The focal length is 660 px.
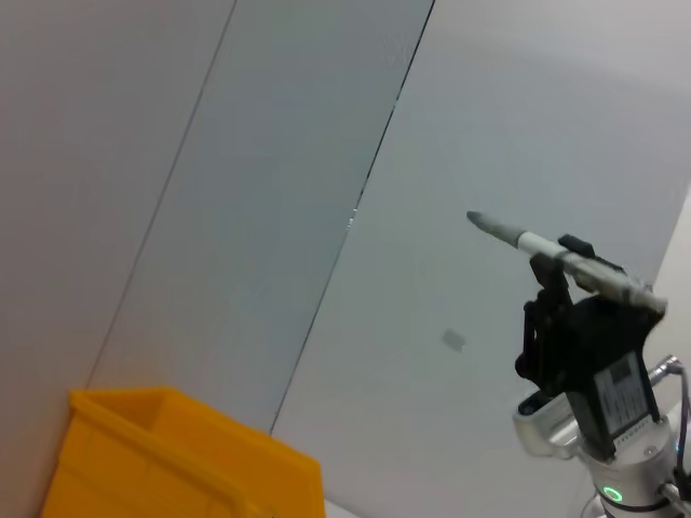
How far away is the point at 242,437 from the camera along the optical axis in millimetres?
630

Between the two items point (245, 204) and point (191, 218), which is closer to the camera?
point (191, 218)

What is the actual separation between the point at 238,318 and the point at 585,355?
16.55 inches

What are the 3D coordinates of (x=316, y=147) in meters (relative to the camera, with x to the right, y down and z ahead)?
(-0.026, -0.140, 0.794)

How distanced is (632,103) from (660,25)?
109 mm

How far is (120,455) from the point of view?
0.530m

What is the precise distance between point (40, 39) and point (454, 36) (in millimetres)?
654

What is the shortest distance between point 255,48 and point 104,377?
0.332m

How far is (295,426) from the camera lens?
3.073ft

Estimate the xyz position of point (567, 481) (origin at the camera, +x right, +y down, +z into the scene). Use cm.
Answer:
(28.4, 27.3, 82.3)

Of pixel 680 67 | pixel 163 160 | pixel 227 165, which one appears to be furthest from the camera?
pixel 680 67

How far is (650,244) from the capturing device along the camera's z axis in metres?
0.833

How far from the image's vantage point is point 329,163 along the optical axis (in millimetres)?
837

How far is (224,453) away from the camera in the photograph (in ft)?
2.079

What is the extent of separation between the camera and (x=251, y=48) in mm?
620

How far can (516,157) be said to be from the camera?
2.927ft

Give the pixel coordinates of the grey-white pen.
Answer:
[540, 245]

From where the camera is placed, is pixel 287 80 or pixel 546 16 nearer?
pixel 287 80
